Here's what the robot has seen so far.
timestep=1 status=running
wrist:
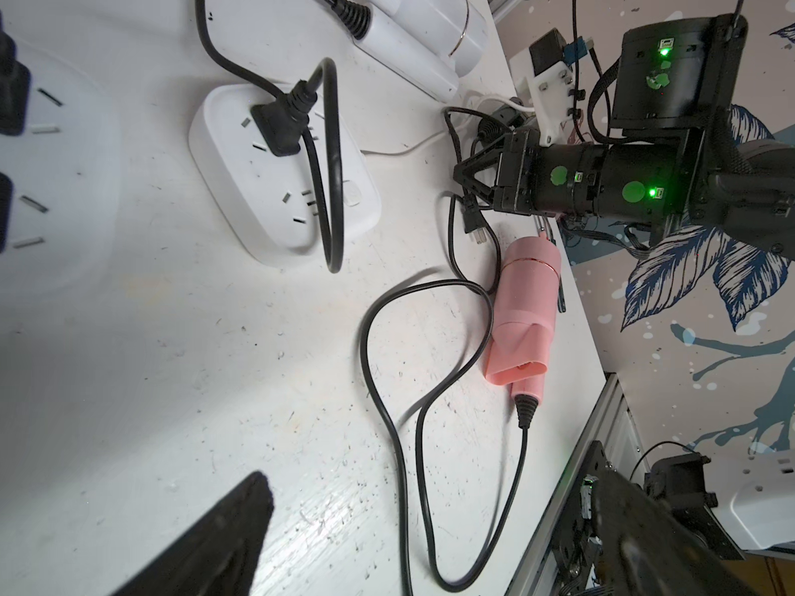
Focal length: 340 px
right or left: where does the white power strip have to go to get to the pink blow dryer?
Right
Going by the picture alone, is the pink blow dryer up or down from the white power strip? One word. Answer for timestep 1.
Down
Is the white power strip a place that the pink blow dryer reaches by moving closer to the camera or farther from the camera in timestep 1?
Closer
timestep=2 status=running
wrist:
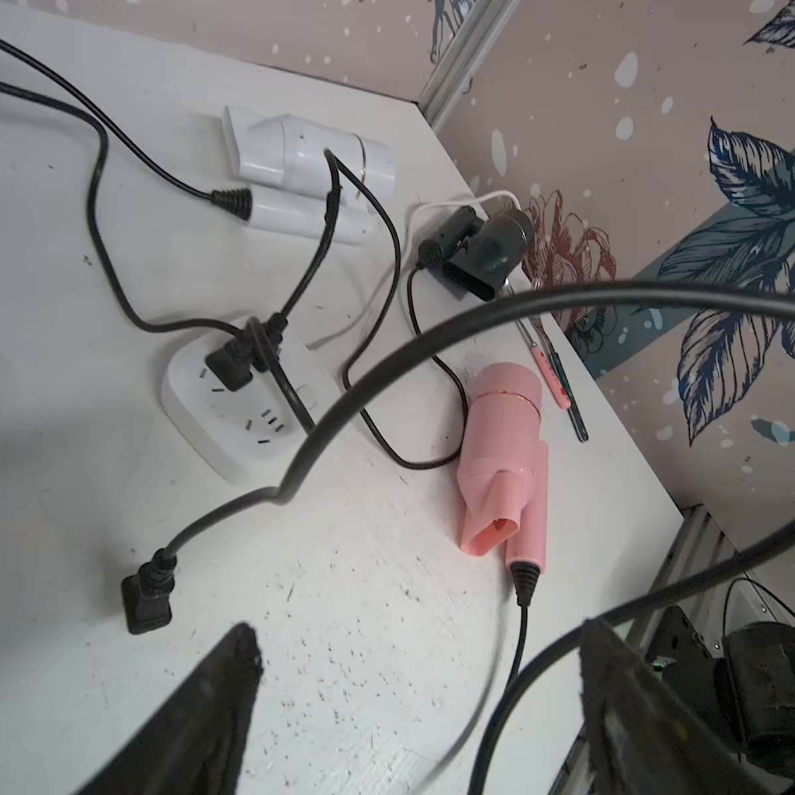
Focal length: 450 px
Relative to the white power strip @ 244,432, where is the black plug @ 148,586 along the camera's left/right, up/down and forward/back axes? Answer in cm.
1.9 centimetres left, then 6.2 centimetres down, then 6.9 centimetres back
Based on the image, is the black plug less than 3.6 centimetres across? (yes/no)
Yes
